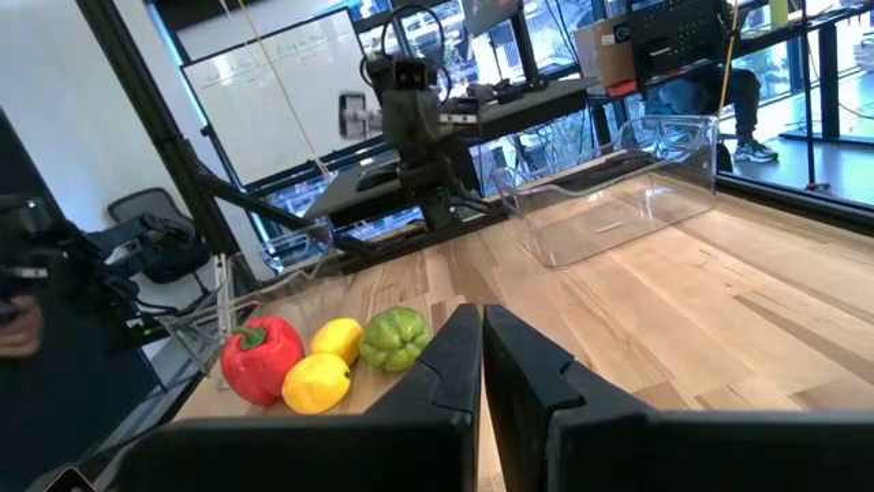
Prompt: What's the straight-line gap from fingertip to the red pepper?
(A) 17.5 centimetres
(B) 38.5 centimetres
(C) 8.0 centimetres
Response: B

